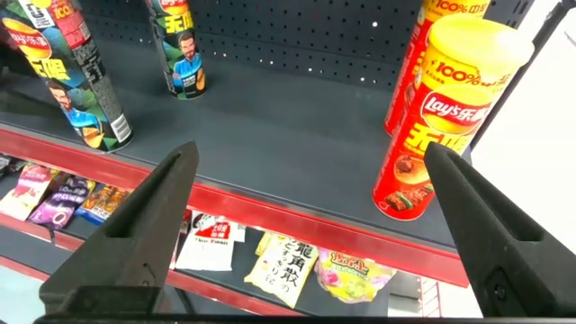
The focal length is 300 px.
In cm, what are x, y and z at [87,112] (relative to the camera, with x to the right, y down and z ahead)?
(-23.8, -6.0, 35.4)

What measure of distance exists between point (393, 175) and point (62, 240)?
885mm

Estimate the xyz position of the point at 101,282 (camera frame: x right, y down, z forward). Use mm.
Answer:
(-41, 26, 65)

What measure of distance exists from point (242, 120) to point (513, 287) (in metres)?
0.422

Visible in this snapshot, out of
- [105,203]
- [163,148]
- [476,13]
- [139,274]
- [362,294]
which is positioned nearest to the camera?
[139,274]

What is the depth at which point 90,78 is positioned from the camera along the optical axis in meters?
0.332

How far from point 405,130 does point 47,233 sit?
0.948 m

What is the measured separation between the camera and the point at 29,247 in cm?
98.2

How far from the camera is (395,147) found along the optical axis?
28.2cm

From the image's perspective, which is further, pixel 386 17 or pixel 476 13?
pixel 386 17

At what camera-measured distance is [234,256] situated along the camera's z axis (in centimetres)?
73.9

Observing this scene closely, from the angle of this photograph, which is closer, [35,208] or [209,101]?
[209,101]

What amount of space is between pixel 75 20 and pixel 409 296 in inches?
50.31

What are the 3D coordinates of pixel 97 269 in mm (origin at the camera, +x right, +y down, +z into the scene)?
(-43, 25, 68)

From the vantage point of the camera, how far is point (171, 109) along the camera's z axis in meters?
0.482

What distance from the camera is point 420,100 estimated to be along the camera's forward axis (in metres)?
0.236

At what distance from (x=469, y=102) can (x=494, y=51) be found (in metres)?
0.036

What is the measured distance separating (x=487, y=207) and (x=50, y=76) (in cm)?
39.8

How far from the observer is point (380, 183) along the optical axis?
0.329 meters

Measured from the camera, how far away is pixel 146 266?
0.079 meters

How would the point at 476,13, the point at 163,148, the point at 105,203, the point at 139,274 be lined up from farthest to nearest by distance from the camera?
the point at 105,203 > the point at 163,148 > the point at 476,13 > the point at 139,274

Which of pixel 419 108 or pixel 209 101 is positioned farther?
pixel 209 101

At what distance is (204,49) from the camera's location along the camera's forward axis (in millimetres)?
589
